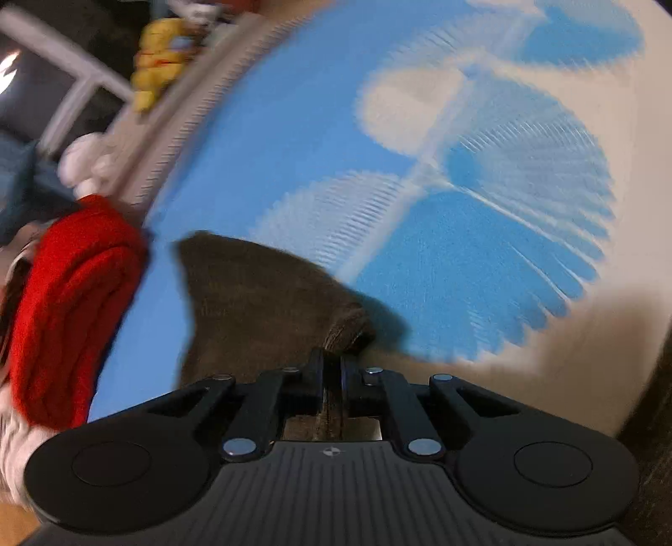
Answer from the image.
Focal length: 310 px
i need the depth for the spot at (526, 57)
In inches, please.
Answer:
9.0 inches or so.
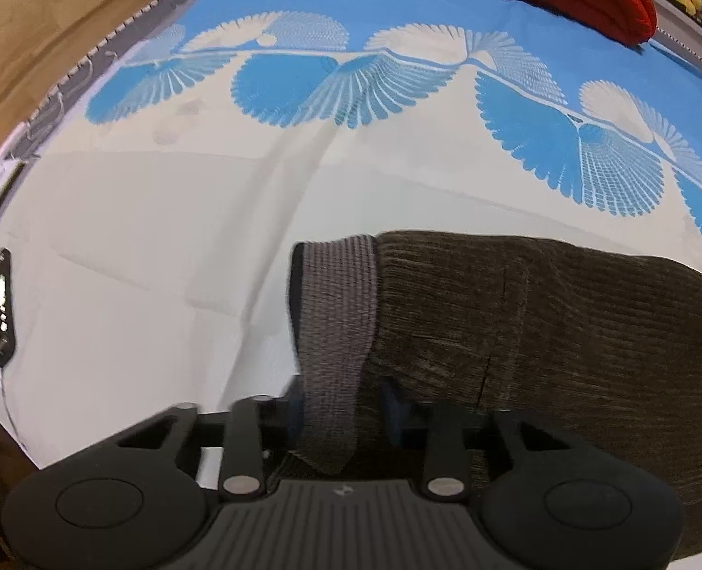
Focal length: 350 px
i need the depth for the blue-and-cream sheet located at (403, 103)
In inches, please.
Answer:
13.0 inches or so.
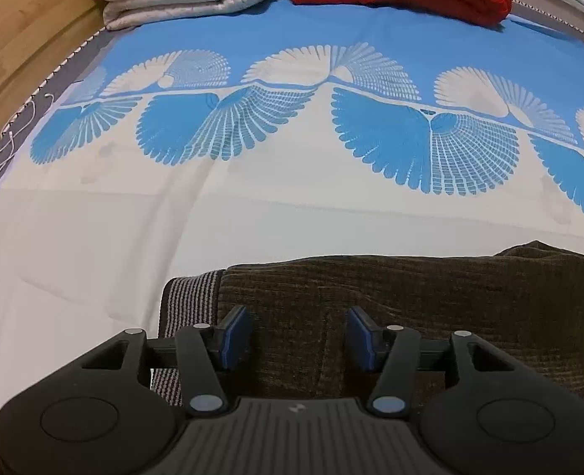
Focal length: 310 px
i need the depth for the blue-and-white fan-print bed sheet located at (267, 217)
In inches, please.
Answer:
12.2 inches or so.
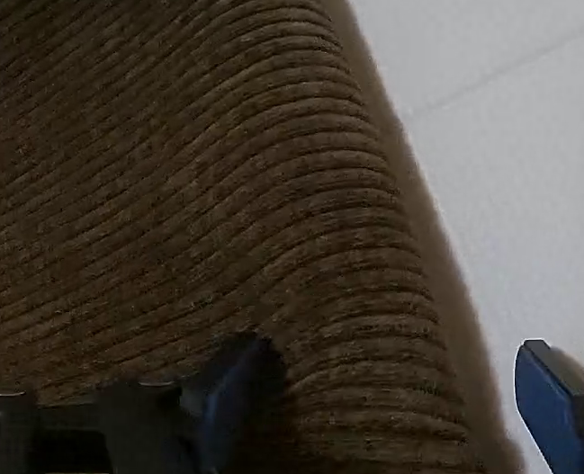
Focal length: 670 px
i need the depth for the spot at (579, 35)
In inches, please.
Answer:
8.2 inches or so.
